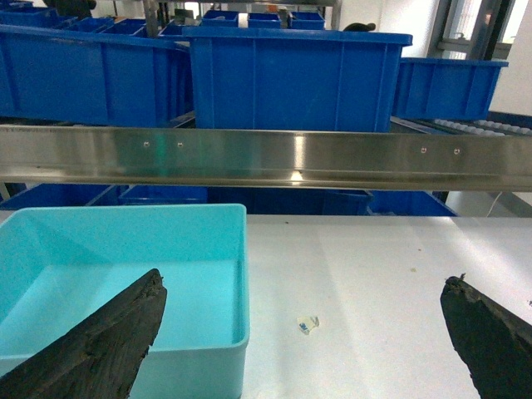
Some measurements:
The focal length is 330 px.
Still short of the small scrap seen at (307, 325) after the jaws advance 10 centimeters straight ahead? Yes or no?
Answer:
yes
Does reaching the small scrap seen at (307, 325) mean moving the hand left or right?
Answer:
To reach the small scrap seen at (307, 325), the hand has to go right.
